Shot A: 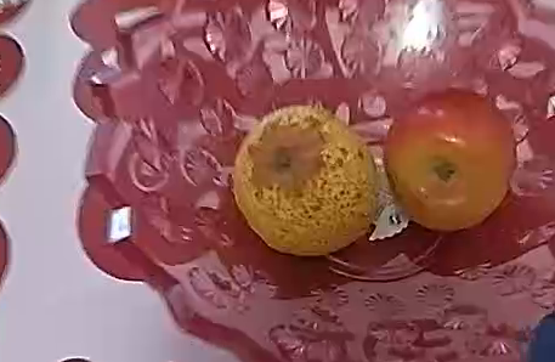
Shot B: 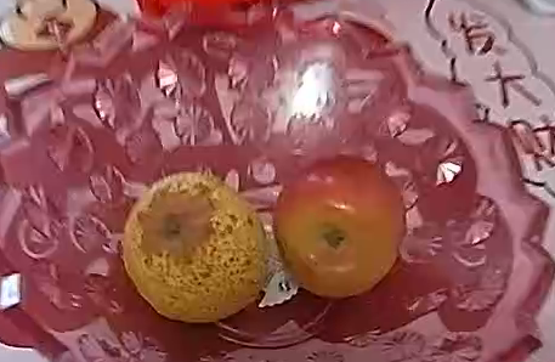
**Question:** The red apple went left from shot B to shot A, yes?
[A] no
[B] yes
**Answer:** A

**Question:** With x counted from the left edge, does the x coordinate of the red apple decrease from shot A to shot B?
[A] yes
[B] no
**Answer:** A

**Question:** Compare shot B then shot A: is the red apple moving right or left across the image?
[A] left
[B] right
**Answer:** B

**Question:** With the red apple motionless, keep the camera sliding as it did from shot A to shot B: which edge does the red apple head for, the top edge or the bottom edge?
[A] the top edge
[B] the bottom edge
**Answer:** B

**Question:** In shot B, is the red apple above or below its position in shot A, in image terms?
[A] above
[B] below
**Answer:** B

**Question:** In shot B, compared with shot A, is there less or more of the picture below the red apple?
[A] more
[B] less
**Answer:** B

